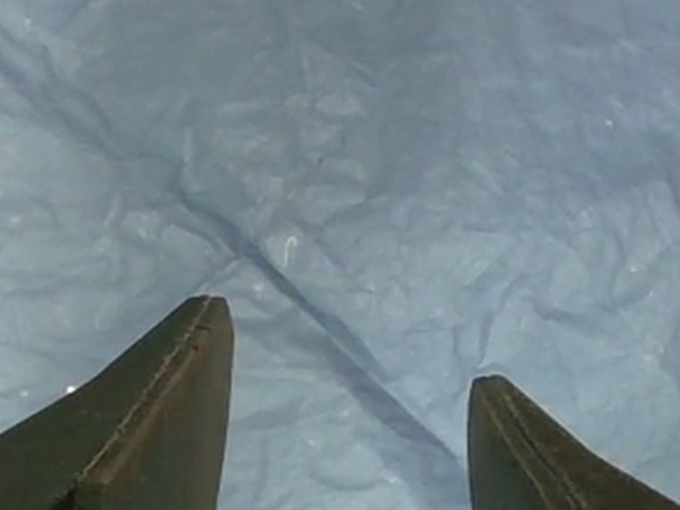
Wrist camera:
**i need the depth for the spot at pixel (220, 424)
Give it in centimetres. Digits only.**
14.7

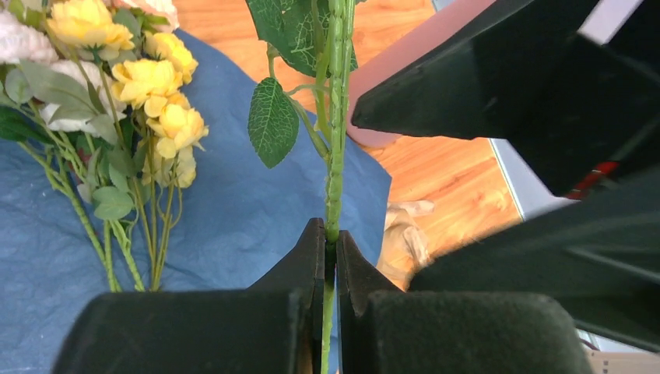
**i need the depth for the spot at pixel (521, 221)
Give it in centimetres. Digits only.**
7.4

